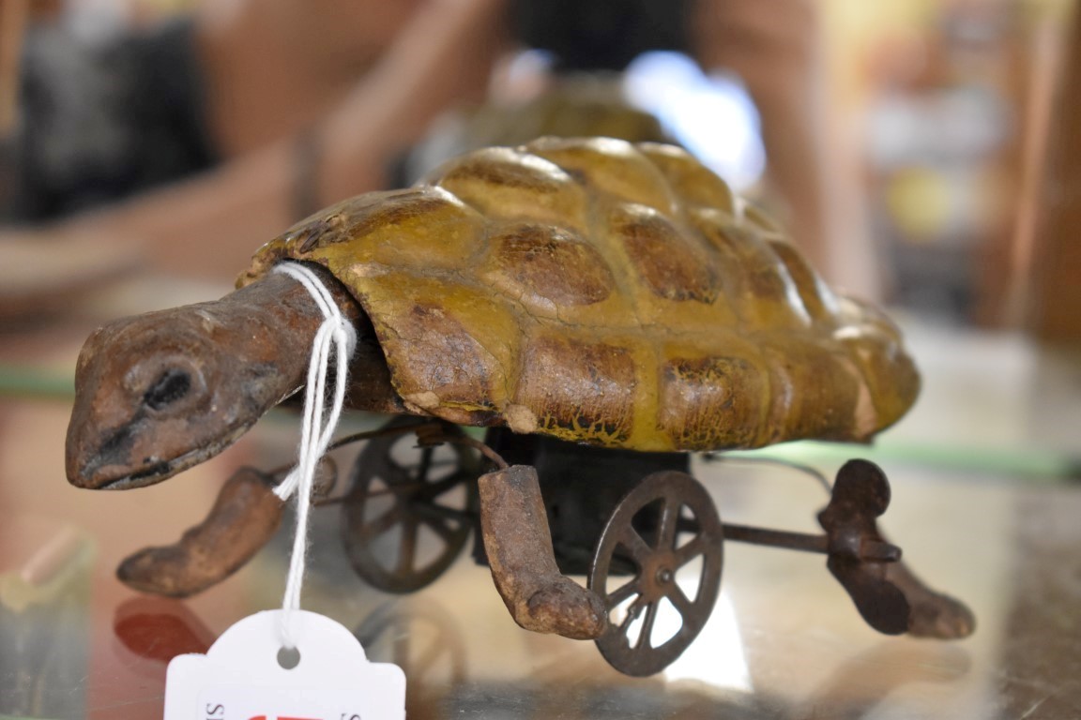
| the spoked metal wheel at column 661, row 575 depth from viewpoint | 33.2 centimeters |
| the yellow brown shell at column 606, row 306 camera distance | 32.2 centimeters |
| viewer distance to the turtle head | 28.8 centimeters |
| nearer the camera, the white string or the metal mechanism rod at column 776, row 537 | the white string |
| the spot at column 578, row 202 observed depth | 33.8 centimeters |
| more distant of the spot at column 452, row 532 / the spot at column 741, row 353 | the spot at column 452, row 532 |
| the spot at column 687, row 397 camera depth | 31.9 centimeters |
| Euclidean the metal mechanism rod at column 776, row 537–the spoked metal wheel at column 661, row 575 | 4.0 centimeters |
